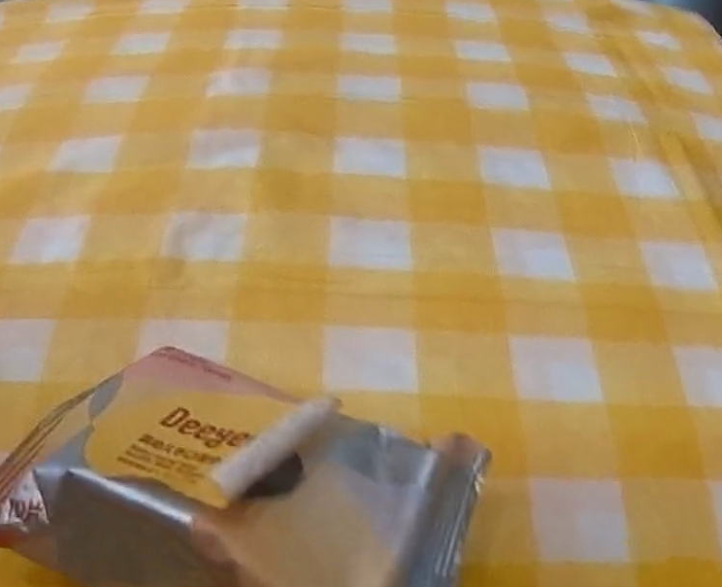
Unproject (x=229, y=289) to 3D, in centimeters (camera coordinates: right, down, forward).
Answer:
(-4.4, -0.2, 24.2)

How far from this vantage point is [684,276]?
0.258 metres

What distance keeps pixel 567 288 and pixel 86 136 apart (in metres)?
0.209

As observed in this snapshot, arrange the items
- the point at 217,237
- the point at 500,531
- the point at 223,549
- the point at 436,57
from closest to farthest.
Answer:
1. the point at 223,549
2. the point at 500,531
3. the point at 217,237
4. the point at 436,57

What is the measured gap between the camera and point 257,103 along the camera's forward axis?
12.60 inches

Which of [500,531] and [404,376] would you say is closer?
[500,531]

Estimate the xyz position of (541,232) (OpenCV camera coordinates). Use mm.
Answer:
(67, -24, 269)

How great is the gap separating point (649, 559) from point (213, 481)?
127 millimetres

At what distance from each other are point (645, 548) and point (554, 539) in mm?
27

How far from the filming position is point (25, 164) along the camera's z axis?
29.0 centimetres

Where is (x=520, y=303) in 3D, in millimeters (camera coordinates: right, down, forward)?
(54, 2, 244)

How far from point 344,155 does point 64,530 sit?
0.200m

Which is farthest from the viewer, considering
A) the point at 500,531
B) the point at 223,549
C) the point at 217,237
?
the point at 217,237

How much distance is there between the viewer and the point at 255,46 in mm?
358

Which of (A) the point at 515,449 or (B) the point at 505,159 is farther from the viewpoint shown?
(B) the point at 505,159

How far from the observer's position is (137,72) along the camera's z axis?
34.0 cm

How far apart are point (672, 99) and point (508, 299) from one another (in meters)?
0.190

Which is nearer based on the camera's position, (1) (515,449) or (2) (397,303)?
(1) (515,449)

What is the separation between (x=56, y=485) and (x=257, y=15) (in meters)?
0.320

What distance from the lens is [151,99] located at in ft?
1.058

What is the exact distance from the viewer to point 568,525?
0.615 feet

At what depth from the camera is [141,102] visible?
0.321 m

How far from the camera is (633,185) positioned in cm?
29.5
